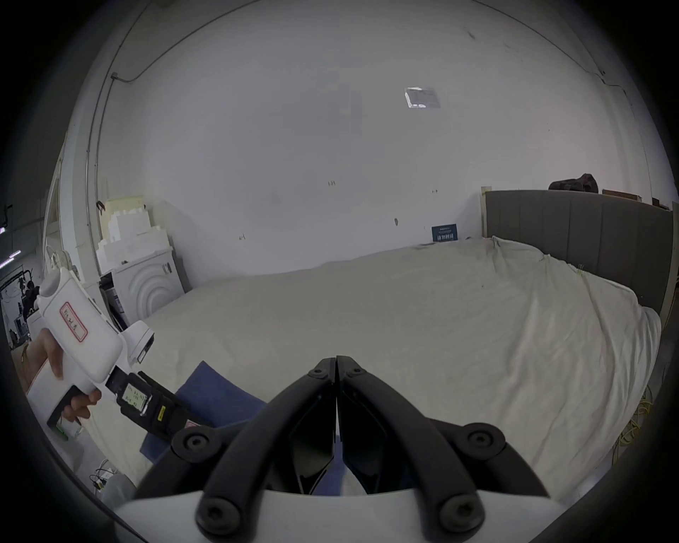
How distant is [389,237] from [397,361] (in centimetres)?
90.6

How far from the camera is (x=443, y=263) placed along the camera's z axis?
2.510 feet

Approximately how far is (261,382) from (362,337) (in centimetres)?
24.6

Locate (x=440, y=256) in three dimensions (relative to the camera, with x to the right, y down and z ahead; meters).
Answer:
(0.470, -0.073, 0.860)

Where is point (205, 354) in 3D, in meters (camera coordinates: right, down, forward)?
(-0.373, 0.229, 0.451)

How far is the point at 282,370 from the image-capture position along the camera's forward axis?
1.248 feet

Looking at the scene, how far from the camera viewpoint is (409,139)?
972mm

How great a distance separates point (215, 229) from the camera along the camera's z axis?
119.9 cm

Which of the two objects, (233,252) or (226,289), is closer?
(226,289)

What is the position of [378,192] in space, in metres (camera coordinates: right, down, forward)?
(0.221, -0.454, 1.086)

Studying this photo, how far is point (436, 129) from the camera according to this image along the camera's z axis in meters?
0.935

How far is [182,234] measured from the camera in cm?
121.8

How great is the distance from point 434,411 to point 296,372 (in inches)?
10.59

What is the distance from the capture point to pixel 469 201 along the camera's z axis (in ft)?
3.463

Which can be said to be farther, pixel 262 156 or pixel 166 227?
pixel 166 227

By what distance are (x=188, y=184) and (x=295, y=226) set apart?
917 millimetres

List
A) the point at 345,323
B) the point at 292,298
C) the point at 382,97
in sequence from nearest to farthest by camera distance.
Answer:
1. the point at 345,323
2. the point at 292,298
3. the point at 382,97

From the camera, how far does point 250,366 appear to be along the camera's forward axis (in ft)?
1.310

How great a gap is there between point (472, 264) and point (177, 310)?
1361 mm

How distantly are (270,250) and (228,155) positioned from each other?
70.8cm

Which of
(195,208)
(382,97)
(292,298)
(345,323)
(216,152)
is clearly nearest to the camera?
(345,323)

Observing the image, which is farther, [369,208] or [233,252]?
[233,252]

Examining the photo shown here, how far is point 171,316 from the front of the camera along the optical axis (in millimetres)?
725
